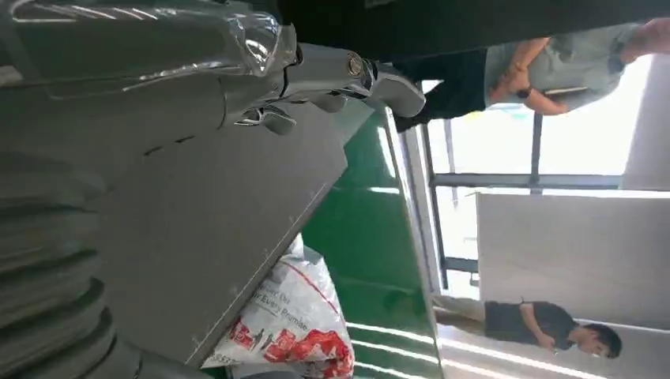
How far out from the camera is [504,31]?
0.892 feet

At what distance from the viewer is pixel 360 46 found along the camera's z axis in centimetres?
32.0

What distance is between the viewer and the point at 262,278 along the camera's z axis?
0.357m

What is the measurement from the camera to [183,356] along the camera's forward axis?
272mm

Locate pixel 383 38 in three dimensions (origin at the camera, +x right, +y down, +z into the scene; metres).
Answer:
(0.045, -0.139, 0.308)

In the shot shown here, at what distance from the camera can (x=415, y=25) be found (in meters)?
0.293

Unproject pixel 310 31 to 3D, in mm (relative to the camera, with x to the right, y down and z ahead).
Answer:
(-22, -156, 332)

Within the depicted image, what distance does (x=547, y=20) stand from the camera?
25.8 cm

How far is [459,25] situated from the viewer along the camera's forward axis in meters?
0.281

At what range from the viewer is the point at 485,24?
274mm
